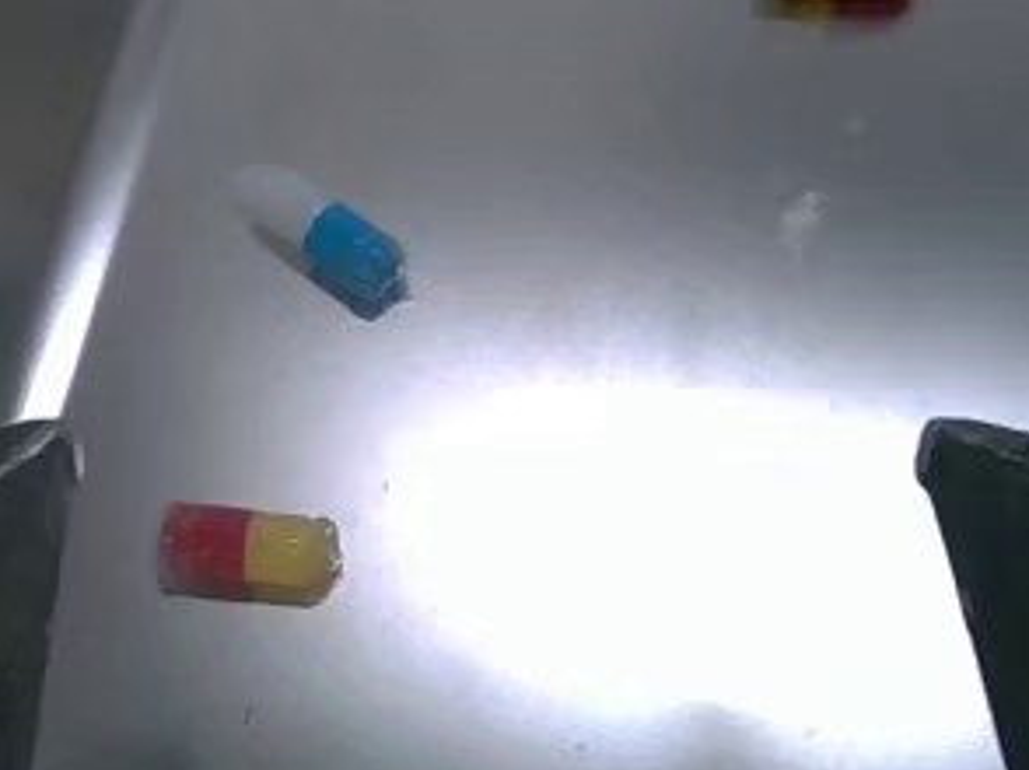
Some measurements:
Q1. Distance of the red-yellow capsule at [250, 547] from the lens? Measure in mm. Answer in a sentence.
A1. The camera is separated from the red-yellow capsule at [250, 547] by 152 millimetres.

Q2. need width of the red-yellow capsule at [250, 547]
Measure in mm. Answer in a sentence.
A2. The estimated width of the red-yellow capsule at [250, 547] is 10 millimetres.

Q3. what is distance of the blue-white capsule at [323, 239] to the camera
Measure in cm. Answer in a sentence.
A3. The blue-white capsule at [323, 239] is at a depth of 16.7 centimetres.

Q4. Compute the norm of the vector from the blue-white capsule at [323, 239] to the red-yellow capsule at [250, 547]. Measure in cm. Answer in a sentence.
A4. The straight-line distance between the blue-white capsule at [323, 239] and the red-yellow capsule at [250, 547] is 3.9 centimetres.

